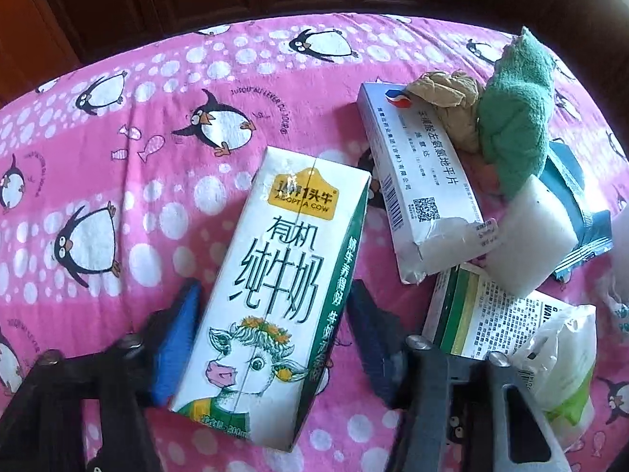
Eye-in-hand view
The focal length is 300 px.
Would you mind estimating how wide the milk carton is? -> 4.6cm
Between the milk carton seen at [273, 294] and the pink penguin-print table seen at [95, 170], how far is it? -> 15.2cm
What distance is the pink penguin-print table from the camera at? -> 17.3cm
